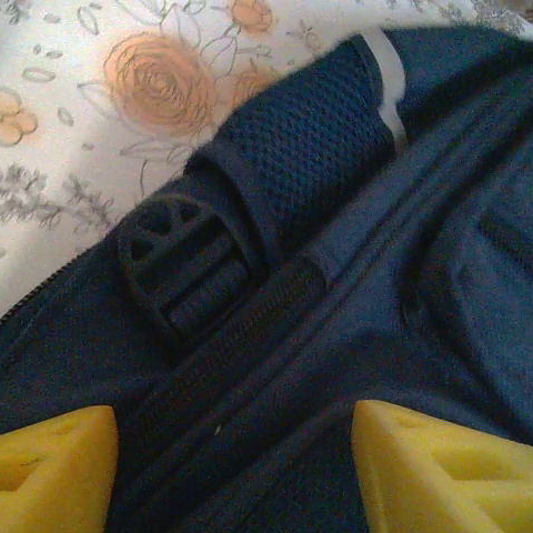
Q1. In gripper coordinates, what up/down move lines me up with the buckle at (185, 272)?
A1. You'd move 23 millimeters up.

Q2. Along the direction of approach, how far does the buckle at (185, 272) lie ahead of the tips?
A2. About 27 millimeters.

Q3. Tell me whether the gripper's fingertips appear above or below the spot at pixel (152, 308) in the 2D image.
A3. The gripper's fingertips appear below the spot at pixel (152, 308) in the 2D image.

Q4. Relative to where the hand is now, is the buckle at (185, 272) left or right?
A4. Should be left.

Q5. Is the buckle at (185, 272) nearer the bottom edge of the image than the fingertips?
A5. No.

